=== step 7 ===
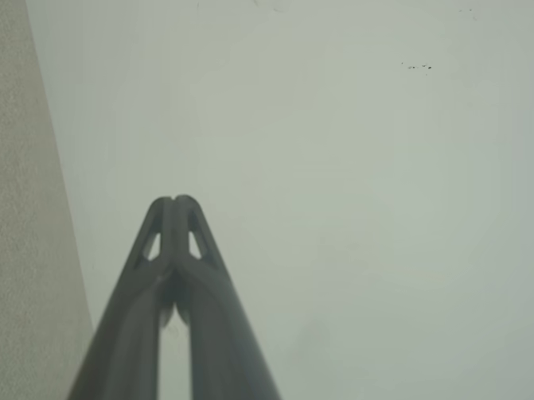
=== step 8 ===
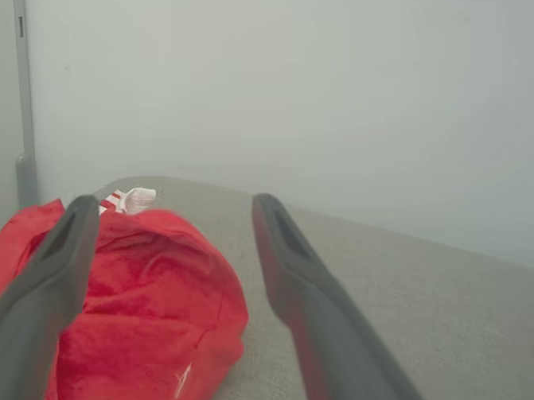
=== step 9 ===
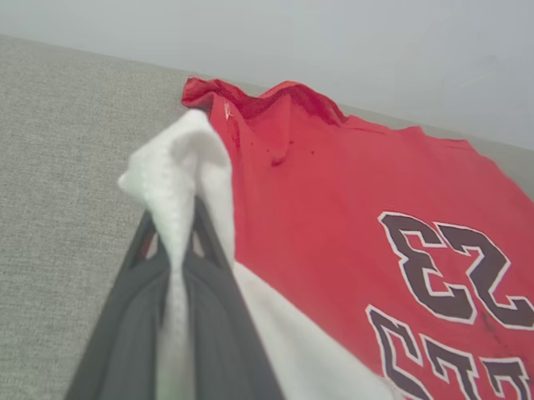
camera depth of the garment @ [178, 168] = 82 mm
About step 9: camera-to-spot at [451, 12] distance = 609 mm
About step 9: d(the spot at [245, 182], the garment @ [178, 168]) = 170 mm
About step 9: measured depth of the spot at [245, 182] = 252 mm
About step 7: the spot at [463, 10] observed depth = 574 mm
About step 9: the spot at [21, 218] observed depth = 180 mm
